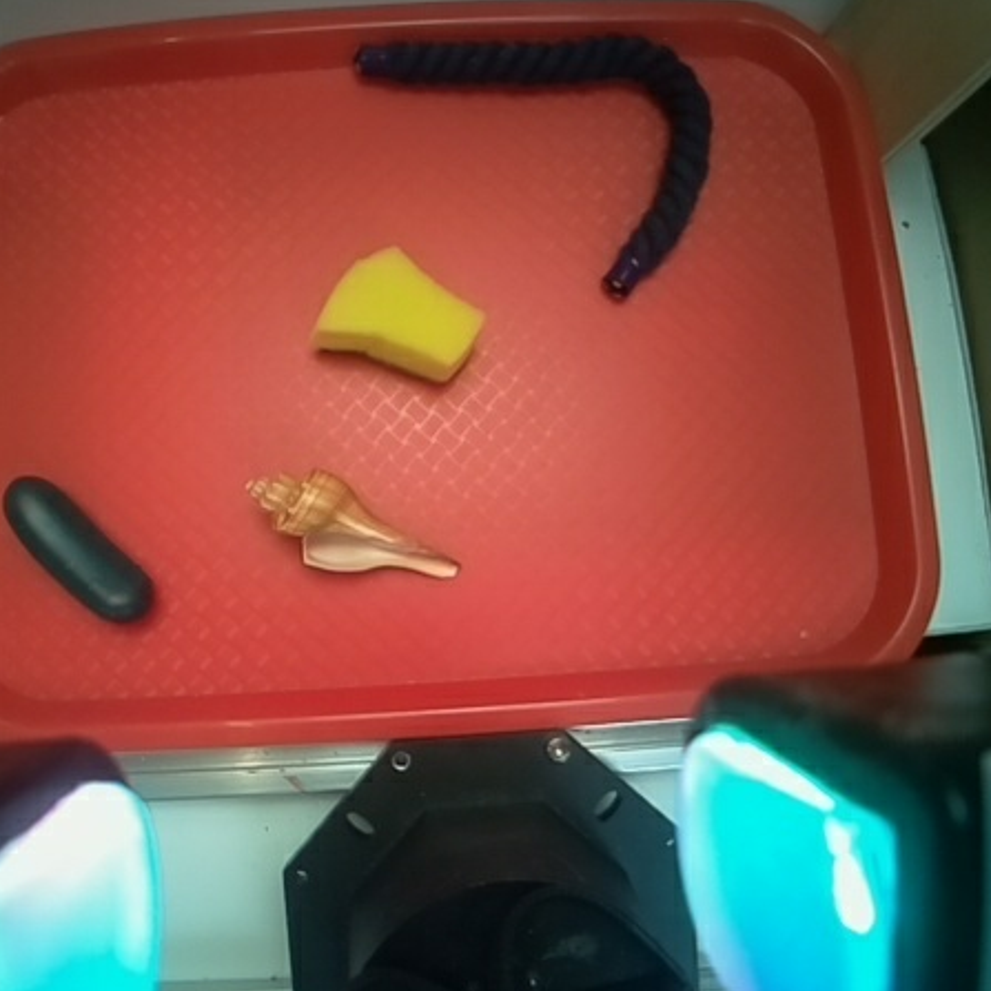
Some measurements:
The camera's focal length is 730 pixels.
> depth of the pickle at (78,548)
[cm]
27.8cm
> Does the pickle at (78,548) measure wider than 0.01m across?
yes
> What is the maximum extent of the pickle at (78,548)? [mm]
73mm
